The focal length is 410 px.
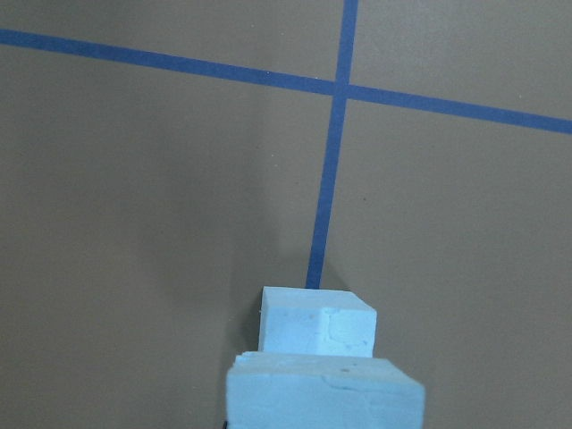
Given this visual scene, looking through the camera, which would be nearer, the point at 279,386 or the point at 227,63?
the point at 279,386

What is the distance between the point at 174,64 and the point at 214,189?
88mm

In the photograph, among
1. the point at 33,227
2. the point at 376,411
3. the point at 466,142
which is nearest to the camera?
the point at 376,411

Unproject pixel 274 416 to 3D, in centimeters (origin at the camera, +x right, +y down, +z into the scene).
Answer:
(-0.3, 6.1, 12.6)

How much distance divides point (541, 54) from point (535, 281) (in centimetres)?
16.6

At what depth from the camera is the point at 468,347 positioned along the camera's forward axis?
0.297 m

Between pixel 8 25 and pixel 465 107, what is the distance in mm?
315

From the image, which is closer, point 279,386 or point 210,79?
point 279,386

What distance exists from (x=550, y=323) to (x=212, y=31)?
0.318m

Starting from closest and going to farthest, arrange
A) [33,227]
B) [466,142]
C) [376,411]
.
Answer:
[376,411], [33,227], [466,142]

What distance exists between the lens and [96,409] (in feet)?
0.905

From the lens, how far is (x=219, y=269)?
28.2 centimetres

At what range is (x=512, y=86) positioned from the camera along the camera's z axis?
299 millimetres

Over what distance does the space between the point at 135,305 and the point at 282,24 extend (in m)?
0.216

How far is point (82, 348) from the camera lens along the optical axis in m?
0.275

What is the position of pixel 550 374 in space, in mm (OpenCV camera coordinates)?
(194, 116, 302)

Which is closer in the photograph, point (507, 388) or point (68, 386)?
point (68, 386)

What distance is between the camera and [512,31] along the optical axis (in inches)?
11.76

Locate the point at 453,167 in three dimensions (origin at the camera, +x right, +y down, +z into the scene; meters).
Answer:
(0.119, -0.035, 0.296)

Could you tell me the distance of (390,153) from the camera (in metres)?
0.292

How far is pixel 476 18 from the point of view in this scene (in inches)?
11.68

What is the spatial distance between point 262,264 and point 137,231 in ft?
0.285

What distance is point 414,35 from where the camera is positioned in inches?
11.53
